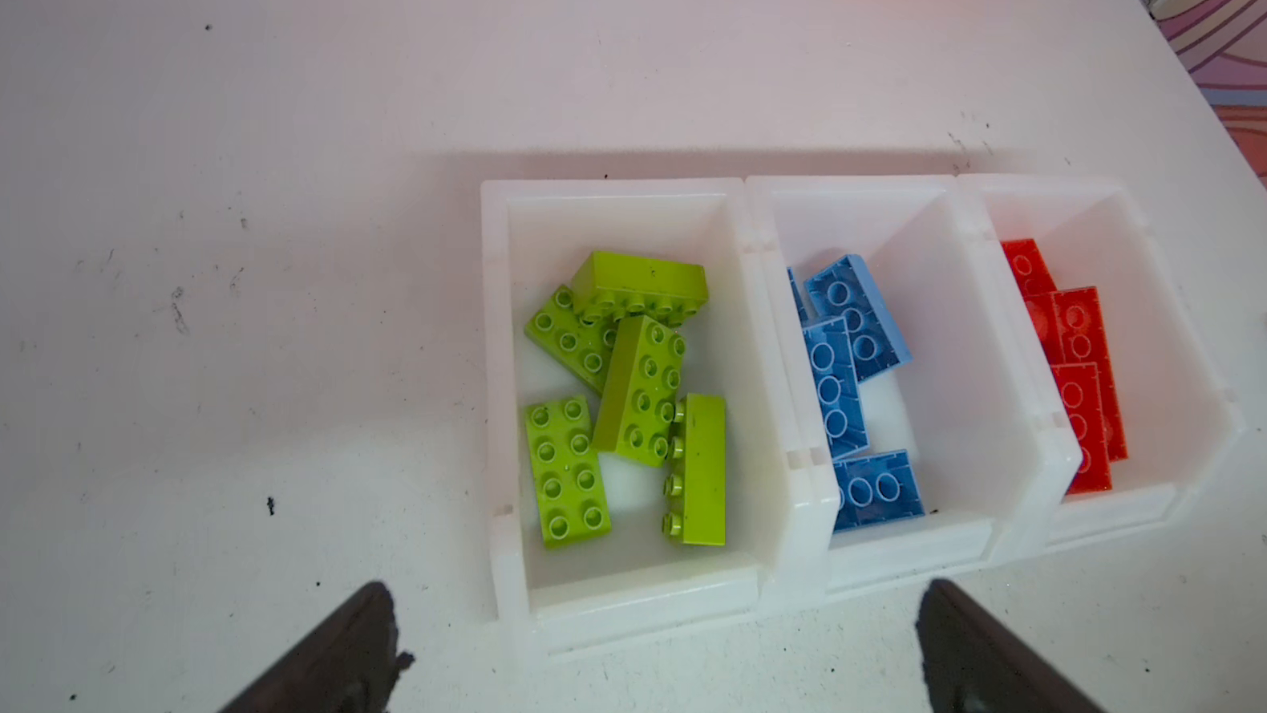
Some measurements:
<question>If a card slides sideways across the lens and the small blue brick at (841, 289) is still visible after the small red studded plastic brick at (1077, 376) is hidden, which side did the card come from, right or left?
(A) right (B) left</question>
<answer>(A)</answer>
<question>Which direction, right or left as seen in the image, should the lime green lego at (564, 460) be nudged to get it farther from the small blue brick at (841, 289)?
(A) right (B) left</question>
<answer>(B)</answer>
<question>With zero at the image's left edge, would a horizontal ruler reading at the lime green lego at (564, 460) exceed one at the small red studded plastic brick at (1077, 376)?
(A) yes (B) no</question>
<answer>(B)</answer>
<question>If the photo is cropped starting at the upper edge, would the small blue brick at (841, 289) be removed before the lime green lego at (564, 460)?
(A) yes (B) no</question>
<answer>(A)</answer>
